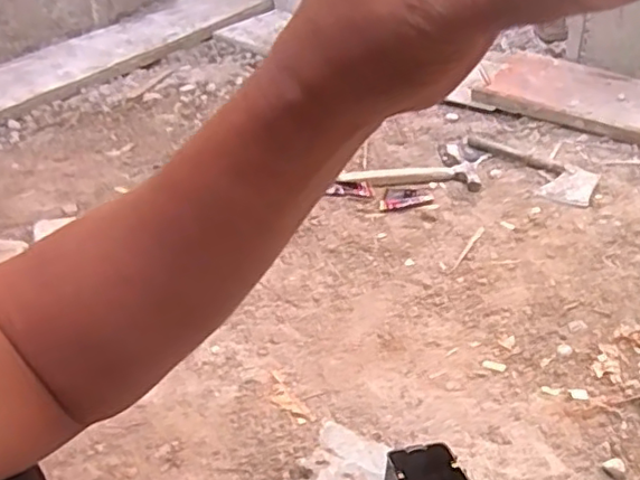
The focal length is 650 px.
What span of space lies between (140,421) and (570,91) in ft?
4.207

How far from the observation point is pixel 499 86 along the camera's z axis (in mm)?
1708

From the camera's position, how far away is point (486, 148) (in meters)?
1.486

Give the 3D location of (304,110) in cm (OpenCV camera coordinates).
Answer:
(-0.5, -4.5, 22.7)

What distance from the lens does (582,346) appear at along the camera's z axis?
938 mm

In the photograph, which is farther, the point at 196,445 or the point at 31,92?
the point at 31,92

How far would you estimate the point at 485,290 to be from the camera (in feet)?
3.526

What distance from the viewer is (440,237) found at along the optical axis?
3.967 feet

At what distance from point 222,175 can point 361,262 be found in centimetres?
90.6

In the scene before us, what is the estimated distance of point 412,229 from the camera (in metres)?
1.226

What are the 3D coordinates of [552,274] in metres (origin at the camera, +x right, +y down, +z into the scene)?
(0.406, 0.061, 1.100)

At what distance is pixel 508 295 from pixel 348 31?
931 mm

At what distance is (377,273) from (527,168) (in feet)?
1.639

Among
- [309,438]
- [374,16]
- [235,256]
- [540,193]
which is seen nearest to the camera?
[374,16]

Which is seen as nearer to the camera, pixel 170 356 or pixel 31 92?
pixel 170 356

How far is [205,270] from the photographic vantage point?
0.943 feet

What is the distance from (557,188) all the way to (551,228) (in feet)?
0.462

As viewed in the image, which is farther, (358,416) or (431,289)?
(431,289)

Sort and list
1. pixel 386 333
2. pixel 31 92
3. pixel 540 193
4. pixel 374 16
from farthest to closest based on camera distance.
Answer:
pixel 31 92 > pixel 540 193 > pixel 386 333 > pixel 374 16

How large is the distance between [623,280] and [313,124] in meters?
0.998

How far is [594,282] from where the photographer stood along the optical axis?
3.532 ft

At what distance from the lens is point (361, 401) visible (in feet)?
2.873

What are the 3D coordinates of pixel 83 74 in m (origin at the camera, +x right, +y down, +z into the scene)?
(-0.638, -0.452, 1.888)
